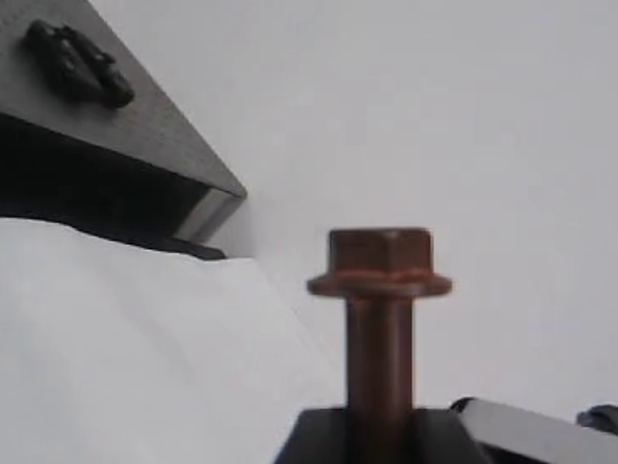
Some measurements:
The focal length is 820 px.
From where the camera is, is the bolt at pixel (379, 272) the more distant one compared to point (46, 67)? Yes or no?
No.

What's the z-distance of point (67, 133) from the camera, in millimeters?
Roughly 668 millimeters.

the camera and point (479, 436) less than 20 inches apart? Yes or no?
Yes.

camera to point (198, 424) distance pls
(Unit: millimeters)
Roughly 593 millimeters from the viewpoint.

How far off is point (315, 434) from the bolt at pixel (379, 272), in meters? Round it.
Somewhere around 0.02 meters.

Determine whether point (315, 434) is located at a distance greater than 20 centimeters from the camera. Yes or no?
No.

